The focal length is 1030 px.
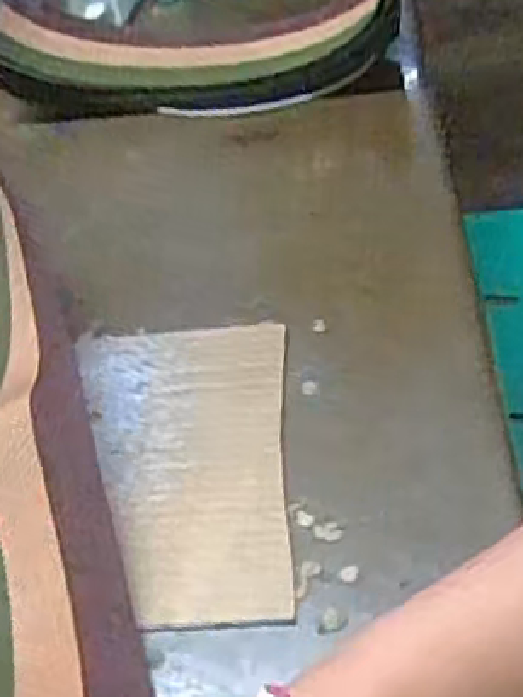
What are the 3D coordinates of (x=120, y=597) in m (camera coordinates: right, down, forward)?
(-0.059, 0.103, 0.424)

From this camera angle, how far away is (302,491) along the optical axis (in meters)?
0.455

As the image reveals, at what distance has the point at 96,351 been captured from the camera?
52.3cm

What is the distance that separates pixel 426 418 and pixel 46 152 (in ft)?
1.044

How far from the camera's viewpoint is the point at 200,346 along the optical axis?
0.526m

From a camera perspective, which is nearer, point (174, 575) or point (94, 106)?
point (174, 575)

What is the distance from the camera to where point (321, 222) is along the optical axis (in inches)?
23.14

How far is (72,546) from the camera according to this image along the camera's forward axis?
0.437 metres

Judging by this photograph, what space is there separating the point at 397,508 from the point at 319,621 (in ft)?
0.227

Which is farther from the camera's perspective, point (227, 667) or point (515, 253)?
point (515, 253)

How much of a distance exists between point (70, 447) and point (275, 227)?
0.185 metres

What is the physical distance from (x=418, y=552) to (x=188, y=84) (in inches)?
14.85

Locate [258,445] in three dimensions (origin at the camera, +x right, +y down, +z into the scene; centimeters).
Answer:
(-0.2, 4.5, 47.6)

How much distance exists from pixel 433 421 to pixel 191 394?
0.385 ft

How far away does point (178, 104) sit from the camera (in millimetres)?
685

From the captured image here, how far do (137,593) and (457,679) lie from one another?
0.485 feet

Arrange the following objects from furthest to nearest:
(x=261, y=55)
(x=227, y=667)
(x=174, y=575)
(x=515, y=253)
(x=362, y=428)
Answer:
(x=515, y=253), (x=261, y=55), (x=362, y=428), (x=174, y=575), (x=227, y=667)

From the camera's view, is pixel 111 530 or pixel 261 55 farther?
pixel 261 55

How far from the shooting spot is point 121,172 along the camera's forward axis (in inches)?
26.02

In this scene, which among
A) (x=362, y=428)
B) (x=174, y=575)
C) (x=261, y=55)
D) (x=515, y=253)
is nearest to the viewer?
(x=174, y=575)

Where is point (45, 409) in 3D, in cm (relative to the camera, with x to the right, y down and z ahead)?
(-10.0, 2.9, 47.5)

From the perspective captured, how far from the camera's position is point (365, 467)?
1.552 ft

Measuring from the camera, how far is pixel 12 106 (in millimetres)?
686
